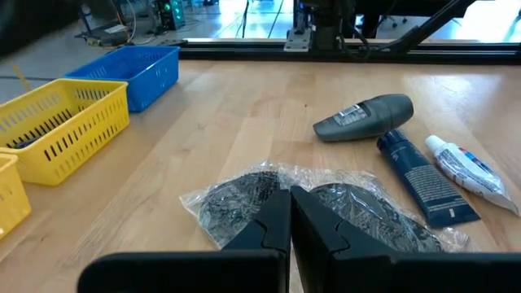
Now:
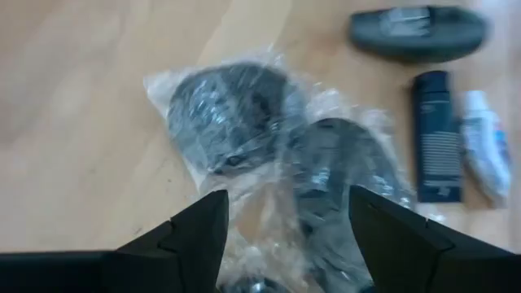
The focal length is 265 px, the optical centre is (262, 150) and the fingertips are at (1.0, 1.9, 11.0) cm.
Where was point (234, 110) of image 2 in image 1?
[245, 199]
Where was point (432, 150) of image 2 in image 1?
[418, 182]
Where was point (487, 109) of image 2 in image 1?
[445, 143]
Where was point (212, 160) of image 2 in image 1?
[232, 233]
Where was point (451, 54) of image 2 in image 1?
[394, 119]
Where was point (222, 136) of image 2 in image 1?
[239, 217]
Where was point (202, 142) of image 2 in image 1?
[225, 225]
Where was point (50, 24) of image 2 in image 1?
[123, 188]
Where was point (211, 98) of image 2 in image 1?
[227, 197]
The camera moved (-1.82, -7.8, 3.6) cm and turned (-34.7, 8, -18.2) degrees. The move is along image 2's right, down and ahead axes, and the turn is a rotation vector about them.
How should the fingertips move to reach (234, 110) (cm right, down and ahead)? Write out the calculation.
In image 1: (245, 199)
Lens distortion: small
With the camera's turn undone = (245, 199) rotated by (34.7, -8, 18.2) degrees = (215, 17)
Shift in y = 17 - 110 = -93 px
Pixels from centre = 17 - 150 = -133 px
Depth = (focal length * move down - pixels from centre * move ahead) / shift = (265 * (-7.8) - (-133) * 3.6) / (-93) = (-2067 - (-478.8)) / (-93) = -1588.2 / (-93) = 17.1 cm
Right of the camera = (x - centre x) * depth / focal length = (234 - 262) * 17.1 / 265 = -1.8 cm
Down from the camera = (y - centre y) * depth / focal length = (110 - 150) * 17.1 / 265 = -2.6 cm
Offset = (right, down, depth) - fingertips = (-1.8, -2.6, 17.1) - (1.0, 1.9, 11.0) = (-2.8, -4.5, 6.1) cm
Would closing now pinch that exact spot? no
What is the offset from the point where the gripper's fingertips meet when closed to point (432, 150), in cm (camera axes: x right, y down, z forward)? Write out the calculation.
In image 1: (418, 182)
Lens distortion: small
With the camera's turn undone = (418, 182) rotated by (34.7, -8, 18.2) degrees = (388, 62)
Shift in y = 62 - 150 = -88 px
Pixels from centre = 62 - 150 = -88 px
Depth = (focal length * move down - pixels from centre * move ahead) / shift = (265 * (-7.8) - (-88) * 3.6) / (-88) = (-2067 - (-316.8)) / (-88) = -1750.2 / (-88) = 19.9 cm
Right of the camera ~ 12.9 cm
Down from the camera ~ 0.1 cm
Offset = (right, down, depth) - fingertips = (12.9, 0.1, 19.9) - (1.0, 1.9, 11.0) = (11.9, -1.8, 8.9) cm
Would closing now pinch that exact spot? no
